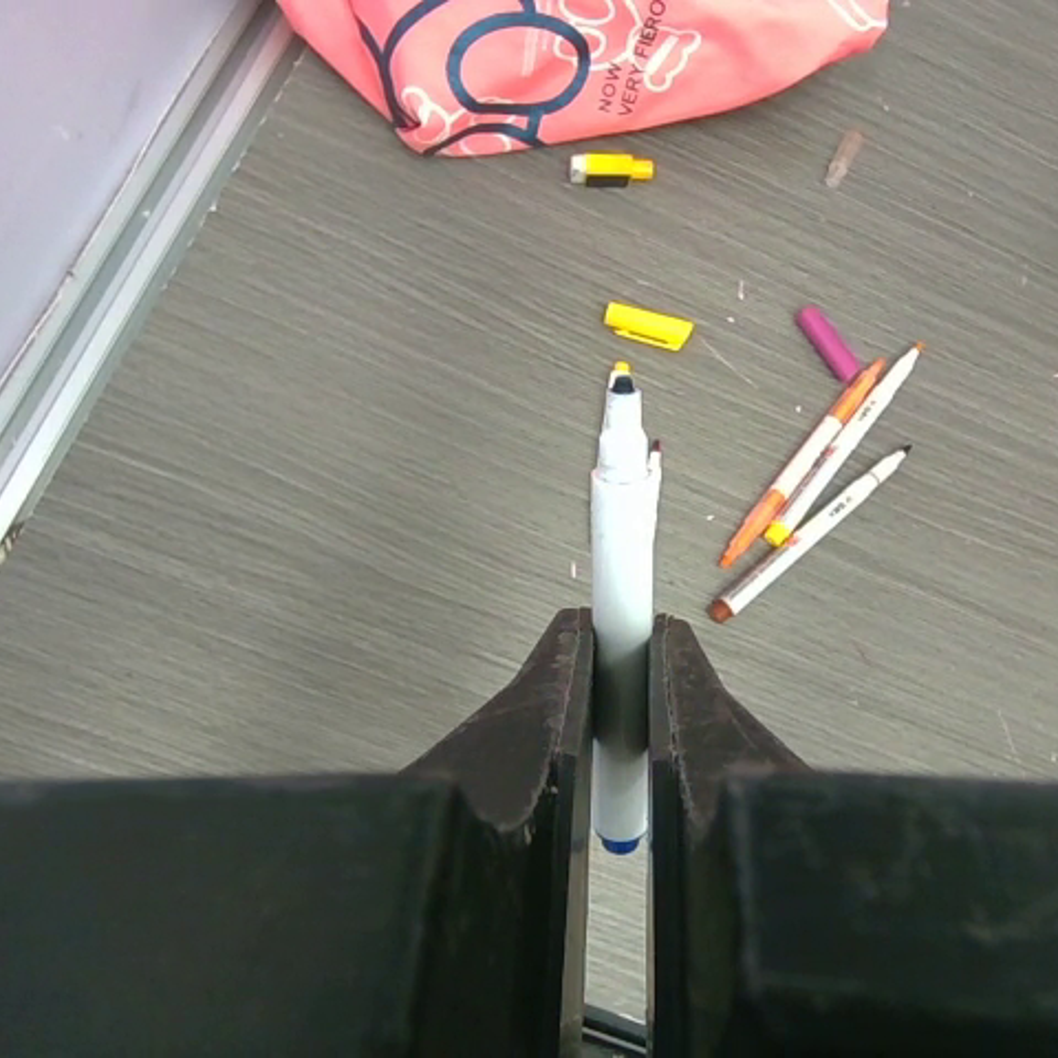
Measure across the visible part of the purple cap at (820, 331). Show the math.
Physical span ≈ 4.3 cm
Edge pixels: (803, 307), (852, 377)
Apparent span = √((852 − 803)² + (377 − 307)²) = 85 px
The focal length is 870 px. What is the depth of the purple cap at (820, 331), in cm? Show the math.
Distance = focal length × physical span ÷ apparent span = 870 × 4.3 ÷ 85 = 44.0 cm
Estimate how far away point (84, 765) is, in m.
0.345
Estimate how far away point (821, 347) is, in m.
0.430
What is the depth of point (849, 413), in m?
0.425
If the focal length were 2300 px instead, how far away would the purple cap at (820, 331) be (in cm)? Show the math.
Distance = focal length × physical span ÷ apparent span = 2300 × 4.3 ÷ 85 = 116.4 cm
